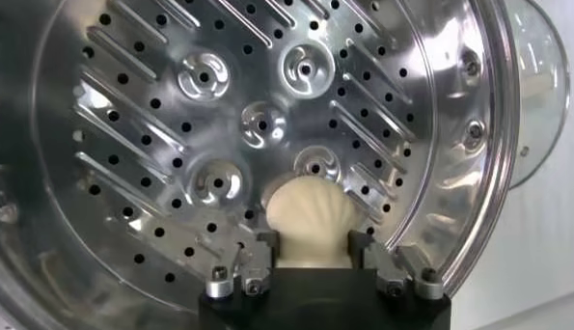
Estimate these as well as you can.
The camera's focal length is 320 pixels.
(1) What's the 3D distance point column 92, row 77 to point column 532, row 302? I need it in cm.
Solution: 64.3 centimetres
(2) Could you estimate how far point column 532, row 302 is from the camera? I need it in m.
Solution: 0.482 metres
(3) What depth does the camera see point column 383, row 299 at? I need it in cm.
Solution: 13.9 centimetres
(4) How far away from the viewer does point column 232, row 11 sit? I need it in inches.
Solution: 8.5 inches
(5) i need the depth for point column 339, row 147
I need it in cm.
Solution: 23.9 centimetres
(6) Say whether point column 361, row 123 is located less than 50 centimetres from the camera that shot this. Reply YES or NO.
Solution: YES
